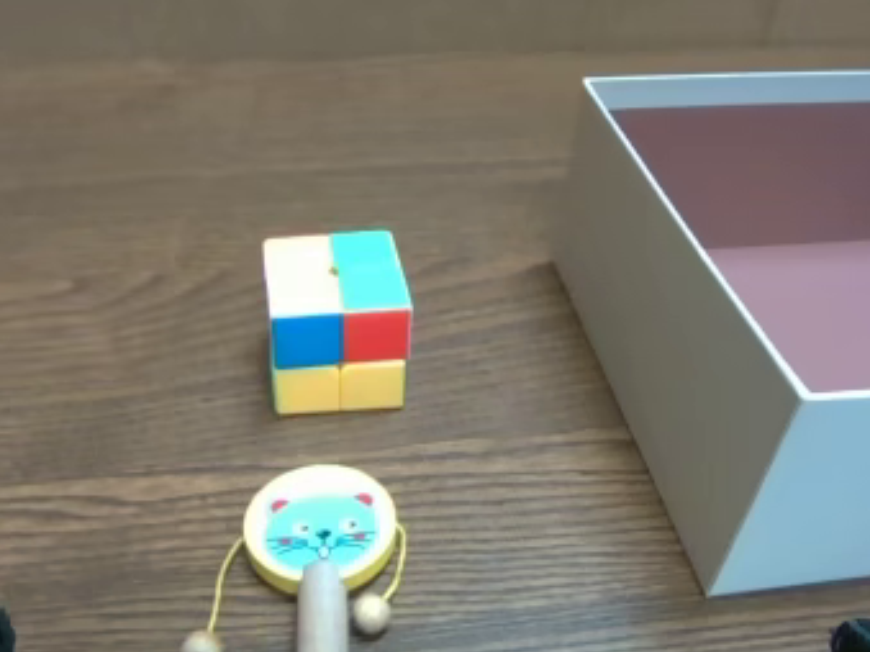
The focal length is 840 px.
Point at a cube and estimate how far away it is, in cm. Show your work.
Location: (337, 288)
Endpoints: (335, 235), (345, 407)
Apparent size = sqrt((345 - 335)^2 + (407 - 235)^2) = 172 px
Physical size ≈ 6.5 cm
Depth = focal length * physical size / apparent size = 840 * 6.5 / 172 = 31.7 cm
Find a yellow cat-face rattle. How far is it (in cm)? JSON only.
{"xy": [322, 540], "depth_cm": 26.6}
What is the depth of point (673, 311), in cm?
27.3
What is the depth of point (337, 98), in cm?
52.7
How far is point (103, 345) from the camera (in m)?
0.346
